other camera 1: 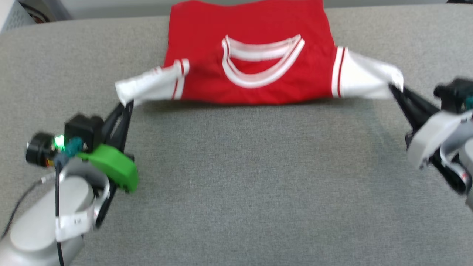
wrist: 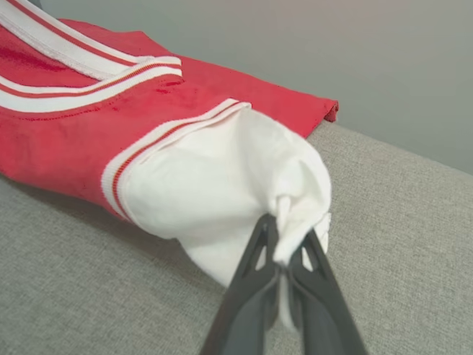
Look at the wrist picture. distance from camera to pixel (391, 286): 8.0 in
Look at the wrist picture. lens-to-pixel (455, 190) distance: 10.8 in
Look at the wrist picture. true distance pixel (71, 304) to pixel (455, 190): 11.2 in
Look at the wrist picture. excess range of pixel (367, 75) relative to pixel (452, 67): 2.6 in
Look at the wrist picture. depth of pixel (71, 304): 7.3 in
